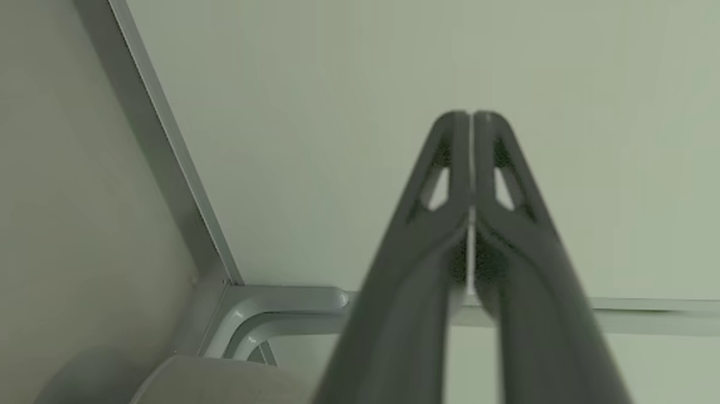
- Please identify which of pixel 457,14 and pixel 184,272 is nearest the camera.
- pixel 457,14
- Need depth of pixel 19,274 from the camera.
- 0.685 m
- How far is pixel 40,108 from me, looking through this camera?
- 0.692 m
